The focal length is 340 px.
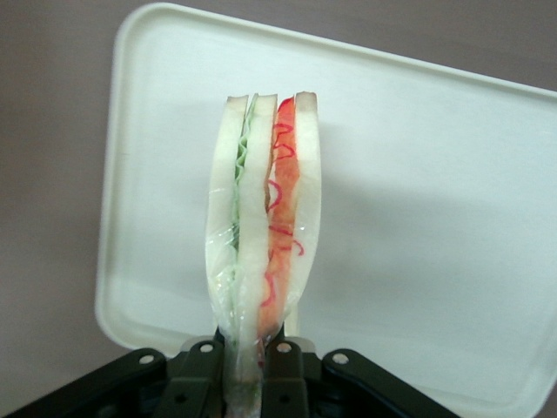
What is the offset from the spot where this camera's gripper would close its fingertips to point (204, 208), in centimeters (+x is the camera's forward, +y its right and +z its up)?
(9.8, -4.7, 5.6)

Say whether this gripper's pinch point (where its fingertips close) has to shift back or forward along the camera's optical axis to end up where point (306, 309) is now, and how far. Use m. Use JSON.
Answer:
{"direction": "forward", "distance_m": 0.117}

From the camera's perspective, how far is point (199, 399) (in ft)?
0.282

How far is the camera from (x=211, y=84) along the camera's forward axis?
0.238 meters

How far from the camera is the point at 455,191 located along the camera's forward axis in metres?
0.248

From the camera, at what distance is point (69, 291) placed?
29.1 cm

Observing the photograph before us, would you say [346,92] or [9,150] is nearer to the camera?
[346,92]

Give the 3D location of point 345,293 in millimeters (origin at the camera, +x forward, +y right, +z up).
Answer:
(274, 53, -65)

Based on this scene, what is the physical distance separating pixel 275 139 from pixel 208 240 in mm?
49

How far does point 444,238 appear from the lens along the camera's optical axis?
25.8 centimetres

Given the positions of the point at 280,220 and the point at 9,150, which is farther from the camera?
the point at 9,150

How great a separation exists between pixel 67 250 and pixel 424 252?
29.0cm

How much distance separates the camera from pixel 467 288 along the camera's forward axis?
0.878ft

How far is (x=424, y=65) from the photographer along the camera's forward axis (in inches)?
8.91

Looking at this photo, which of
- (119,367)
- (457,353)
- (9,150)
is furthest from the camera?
(457,353)

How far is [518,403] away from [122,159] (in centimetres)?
38.8

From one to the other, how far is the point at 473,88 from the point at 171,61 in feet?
0.688

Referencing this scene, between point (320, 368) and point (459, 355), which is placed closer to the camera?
point (320, 368)

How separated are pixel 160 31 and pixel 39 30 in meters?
0.087

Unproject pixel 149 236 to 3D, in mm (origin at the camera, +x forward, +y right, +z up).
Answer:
(270, -106, -18)

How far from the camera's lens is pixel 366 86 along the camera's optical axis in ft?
0.764

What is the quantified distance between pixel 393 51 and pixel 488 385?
28.5 centimetres

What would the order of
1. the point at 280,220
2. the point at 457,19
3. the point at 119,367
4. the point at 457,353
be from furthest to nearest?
the point at 457,353 → the point at 457,19 → the point at 280,220 → the point at 119,367

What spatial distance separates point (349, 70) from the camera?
0.758 ft

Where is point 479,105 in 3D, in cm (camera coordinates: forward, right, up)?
(23.2, 13.7, 7.5)

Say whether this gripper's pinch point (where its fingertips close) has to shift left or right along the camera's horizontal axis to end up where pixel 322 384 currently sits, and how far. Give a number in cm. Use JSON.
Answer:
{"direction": "right", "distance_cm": 2.5}

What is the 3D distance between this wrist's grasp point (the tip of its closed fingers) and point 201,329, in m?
0.147
